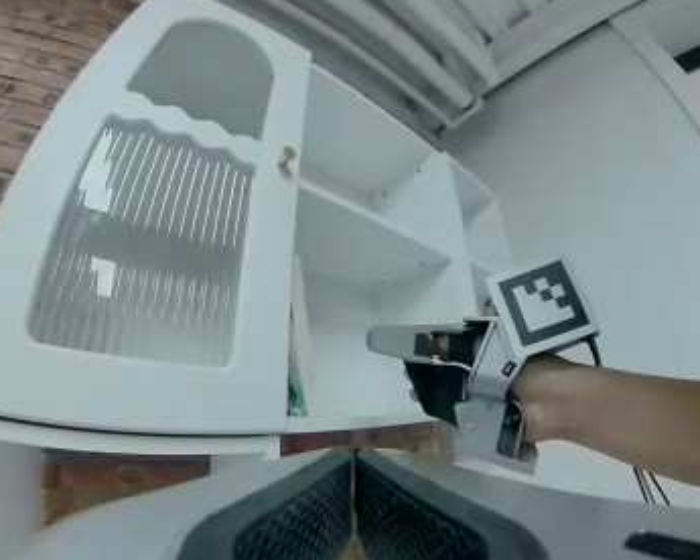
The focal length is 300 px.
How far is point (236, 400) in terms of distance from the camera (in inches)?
10.36

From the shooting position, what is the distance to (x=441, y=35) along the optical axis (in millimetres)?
970

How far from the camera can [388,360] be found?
2.367 feet

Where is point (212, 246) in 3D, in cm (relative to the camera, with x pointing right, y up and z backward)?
(-14.3, 3.6, -30.2)

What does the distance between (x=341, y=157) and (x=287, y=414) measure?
0.66 metres

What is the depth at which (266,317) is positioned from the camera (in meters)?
0.31

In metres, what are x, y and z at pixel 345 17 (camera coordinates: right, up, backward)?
(-0.015, 0.968, -0.946)

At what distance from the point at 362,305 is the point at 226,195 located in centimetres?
48.2

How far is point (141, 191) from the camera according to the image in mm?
273

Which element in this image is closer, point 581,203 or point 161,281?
point 161,281

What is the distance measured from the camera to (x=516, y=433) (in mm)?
206

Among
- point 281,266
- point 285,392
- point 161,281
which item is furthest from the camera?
point 281,266

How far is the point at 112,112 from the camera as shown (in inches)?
10.36

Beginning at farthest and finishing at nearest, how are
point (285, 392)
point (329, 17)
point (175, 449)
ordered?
point (329, 17) > point (285, 392) > point (175, 449)

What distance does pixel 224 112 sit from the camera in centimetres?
36.3

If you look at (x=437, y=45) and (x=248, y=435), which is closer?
(x=248, y=435)

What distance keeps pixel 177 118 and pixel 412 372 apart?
1.251 ft

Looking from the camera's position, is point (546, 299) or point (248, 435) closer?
point (546, 299)

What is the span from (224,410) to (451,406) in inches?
8.13

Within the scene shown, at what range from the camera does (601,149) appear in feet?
3.14

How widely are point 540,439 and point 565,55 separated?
1.77 m

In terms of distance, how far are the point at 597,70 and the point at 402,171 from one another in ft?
3.77

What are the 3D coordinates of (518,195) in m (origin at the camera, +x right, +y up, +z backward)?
(0.723, 0.371, -1.213)
